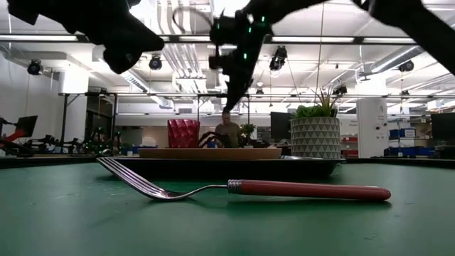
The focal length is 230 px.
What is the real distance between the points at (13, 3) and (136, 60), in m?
0.168
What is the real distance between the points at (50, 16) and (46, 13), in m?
0.005
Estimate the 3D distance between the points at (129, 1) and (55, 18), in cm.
10.4
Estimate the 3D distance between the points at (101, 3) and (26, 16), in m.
0.139
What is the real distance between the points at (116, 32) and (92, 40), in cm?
6.4
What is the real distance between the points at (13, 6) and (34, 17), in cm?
2.9
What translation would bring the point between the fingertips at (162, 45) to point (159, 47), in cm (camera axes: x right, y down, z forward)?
-0.3, 0.4, -0.3
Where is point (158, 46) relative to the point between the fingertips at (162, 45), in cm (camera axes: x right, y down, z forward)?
-0.4, 0.4, -0.4
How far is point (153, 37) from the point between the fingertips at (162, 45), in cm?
1.4
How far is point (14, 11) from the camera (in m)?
0.316
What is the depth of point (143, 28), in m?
0.311
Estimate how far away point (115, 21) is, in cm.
30.7
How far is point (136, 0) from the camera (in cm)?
36.6
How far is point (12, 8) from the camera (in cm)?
31.5
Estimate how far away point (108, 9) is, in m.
0.288
